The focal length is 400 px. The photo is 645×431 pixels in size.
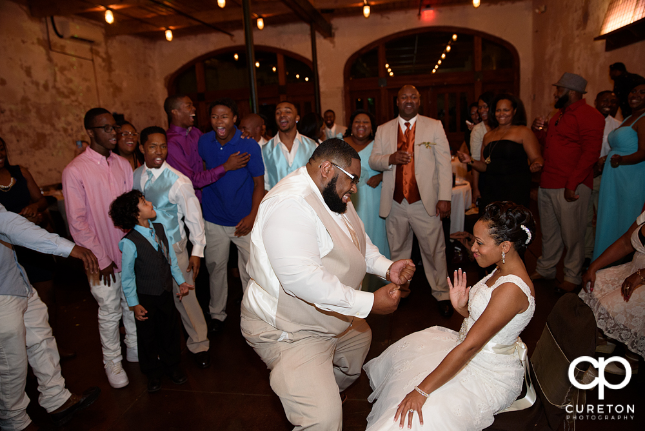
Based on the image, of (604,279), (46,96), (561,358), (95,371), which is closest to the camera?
(561,358)

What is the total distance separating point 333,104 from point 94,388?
8963 mm

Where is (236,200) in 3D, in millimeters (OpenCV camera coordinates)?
(-723, -122, 3387)

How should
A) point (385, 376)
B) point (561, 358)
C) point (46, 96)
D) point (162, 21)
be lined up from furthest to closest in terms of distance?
1. point (162, 21)
2. point (46, 96)
3. point (385, 376)
4. point (561, 358)

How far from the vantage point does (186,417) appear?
2467 mm

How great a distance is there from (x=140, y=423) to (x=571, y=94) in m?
4.29

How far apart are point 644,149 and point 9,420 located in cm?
492

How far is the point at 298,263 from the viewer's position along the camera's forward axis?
162 cm

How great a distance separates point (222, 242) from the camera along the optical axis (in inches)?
134

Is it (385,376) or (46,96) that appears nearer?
(385,376)

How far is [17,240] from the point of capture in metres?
2.12

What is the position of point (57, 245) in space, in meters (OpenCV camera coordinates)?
(-1.42, 0.16, 2.15)

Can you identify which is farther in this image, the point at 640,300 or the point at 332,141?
the point at 640,300

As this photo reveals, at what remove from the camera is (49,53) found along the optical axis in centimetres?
818

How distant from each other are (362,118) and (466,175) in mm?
2970

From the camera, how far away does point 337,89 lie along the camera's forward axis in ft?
34.2

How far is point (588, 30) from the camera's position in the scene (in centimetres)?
653

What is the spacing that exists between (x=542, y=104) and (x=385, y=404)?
350 inches

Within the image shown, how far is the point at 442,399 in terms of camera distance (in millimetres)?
1580

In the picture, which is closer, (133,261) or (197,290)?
(133,261)

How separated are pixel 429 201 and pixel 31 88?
8134mm

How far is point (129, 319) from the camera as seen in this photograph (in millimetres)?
2947

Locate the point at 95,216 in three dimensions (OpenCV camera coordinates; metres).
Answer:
(-1.58, 0.01, 2.80)
